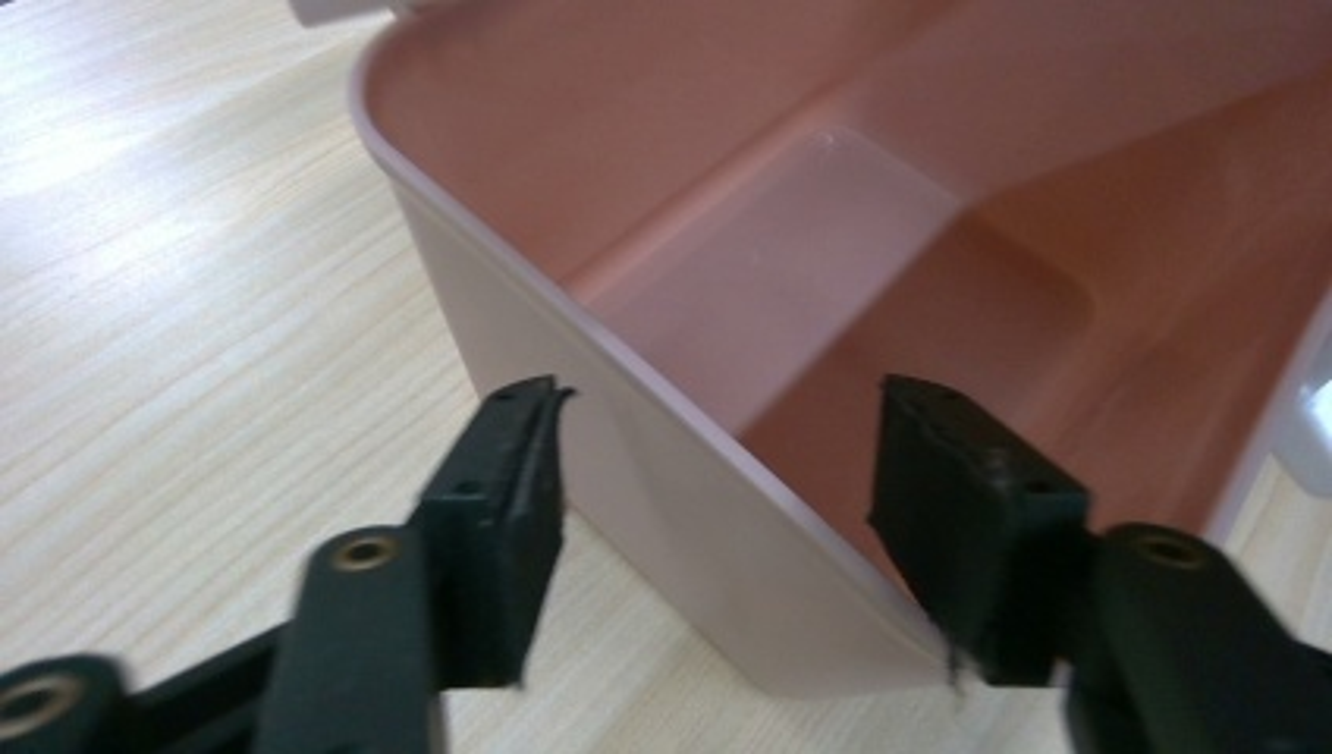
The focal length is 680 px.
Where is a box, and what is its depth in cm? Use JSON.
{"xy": [761, 199], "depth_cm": 27.9}
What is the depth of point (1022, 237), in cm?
28.0
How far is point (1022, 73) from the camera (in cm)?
24.3
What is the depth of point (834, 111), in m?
0.298
